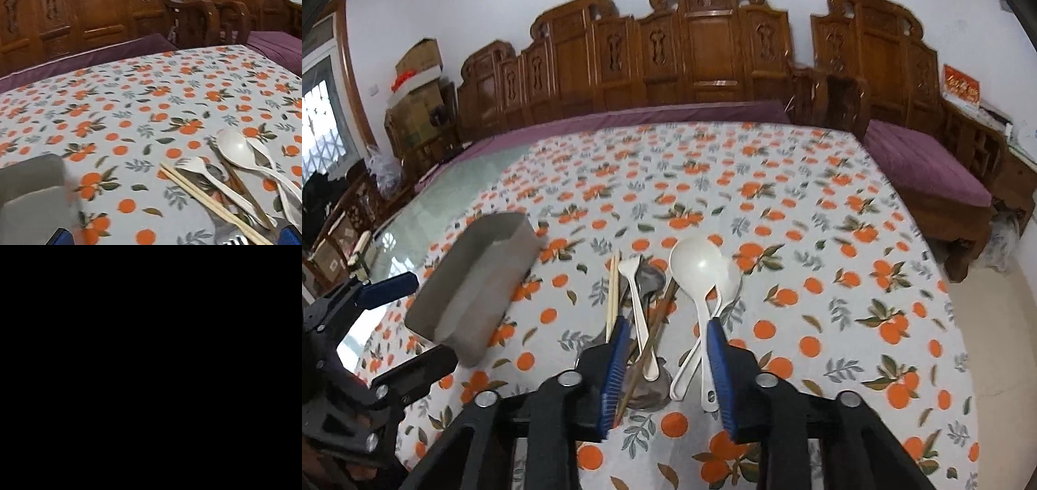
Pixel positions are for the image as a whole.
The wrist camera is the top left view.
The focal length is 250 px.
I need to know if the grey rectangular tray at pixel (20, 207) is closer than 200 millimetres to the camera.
Nope.
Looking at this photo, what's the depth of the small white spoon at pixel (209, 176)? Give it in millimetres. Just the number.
282
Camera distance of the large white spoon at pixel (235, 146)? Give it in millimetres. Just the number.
322
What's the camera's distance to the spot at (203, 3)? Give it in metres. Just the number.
0.80
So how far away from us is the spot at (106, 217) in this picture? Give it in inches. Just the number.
11
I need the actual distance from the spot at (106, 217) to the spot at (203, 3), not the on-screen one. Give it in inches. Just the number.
31
